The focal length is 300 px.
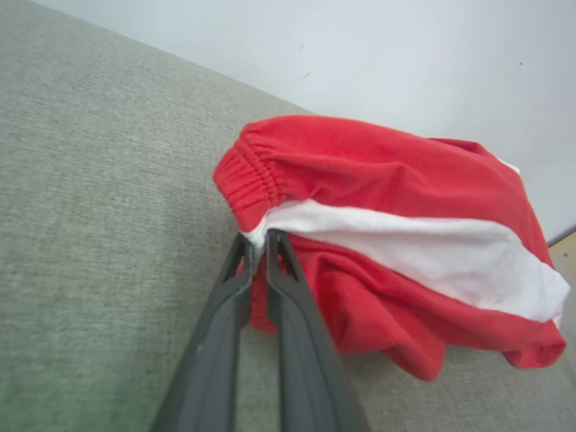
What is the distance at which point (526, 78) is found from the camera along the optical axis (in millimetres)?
595

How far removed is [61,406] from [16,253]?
2.02 inches

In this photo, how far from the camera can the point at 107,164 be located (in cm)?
13.2

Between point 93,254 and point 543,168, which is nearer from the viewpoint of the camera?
point 93,254

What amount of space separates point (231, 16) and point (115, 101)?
1.078ft

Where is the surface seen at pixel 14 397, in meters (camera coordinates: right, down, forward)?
(-0.072, 0.048, 0.066)

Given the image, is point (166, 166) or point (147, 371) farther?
point (166, 166)

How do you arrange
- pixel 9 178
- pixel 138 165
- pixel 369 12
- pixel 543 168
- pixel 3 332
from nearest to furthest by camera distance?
1. pixel 3 332
2. pixel 9 178
3. pixel 138 165
4. pixel 369 12
5. pixel 543 168

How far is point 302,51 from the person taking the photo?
0.48 m

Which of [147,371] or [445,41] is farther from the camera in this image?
[445,41]

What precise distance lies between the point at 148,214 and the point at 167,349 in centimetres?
5.9

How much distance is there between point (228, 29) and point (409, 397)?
0.47 meters

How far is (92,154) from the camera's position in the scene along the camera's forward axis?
13.1cm

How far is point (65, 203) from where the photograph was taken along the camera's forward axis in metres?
0.11

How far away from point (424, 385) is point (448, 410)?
0.74 inches

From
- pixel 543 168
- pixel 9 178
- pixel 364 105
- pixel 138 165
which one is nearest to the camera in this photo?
pixel 9 178

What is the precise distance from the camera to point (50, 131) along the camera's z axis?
12.5cm

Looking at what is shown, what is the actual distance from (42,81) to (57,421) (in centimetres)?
16.2

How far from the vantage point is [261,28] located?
0.44 meters

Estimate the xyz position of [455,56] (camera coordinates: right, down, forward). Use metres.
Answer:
(0.287, -0.274, 0.543)

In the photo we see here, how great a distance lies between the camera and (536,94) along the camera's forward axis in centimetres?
62.5

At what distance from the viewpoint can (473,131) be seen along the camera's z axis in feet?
2.18

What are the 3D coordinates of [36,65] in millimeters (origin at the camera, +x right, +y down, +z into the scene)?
(-139, -84, 150)
